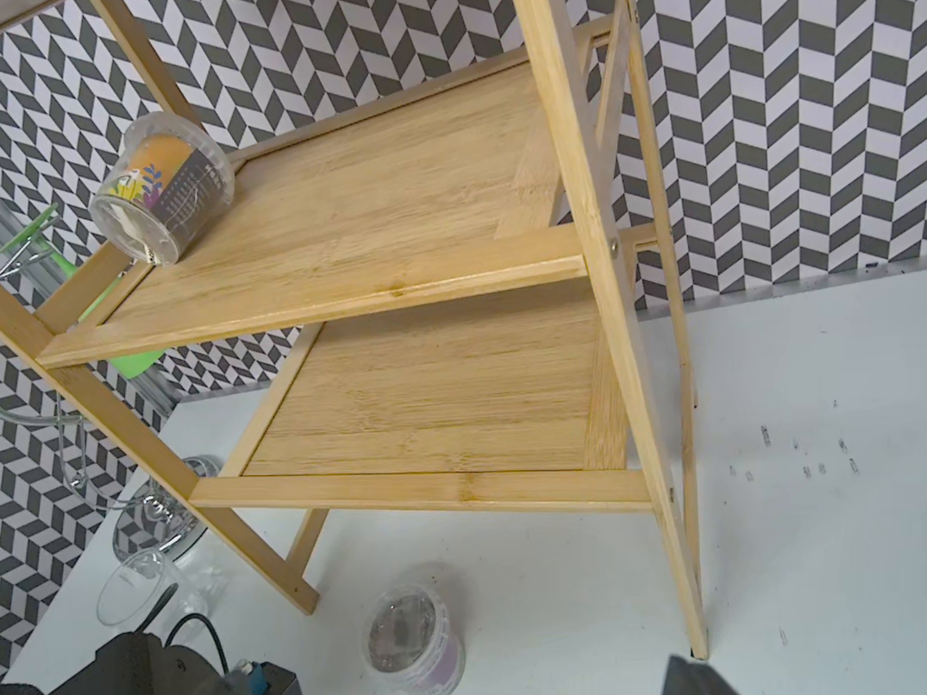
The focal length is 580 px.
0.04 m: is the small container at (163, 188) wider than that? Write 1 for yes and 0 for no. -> 1
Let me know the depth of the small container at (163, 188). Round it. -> 0.35 m
